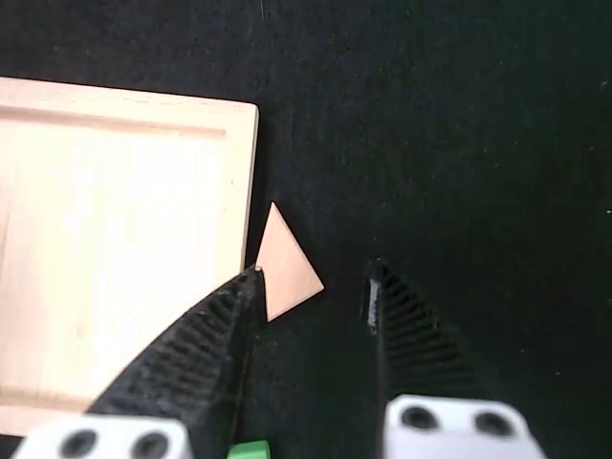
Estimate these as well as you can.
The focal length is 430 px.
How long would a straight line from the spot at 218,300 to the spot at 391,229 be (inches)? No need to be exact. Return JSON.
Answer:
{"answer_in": 3}
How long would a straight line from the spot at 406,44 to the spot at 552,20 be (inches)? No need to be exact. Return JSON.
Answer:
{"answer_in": 2}
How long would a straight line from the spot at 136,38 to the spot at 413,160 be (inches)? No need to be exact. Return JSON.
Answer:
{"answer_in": 4}
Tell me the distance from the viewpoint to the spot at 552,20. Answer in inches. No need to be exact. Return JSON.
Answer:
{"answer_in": 6}
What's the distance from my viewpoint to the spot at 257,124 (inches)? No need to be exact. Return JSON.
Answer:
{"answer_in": 6}
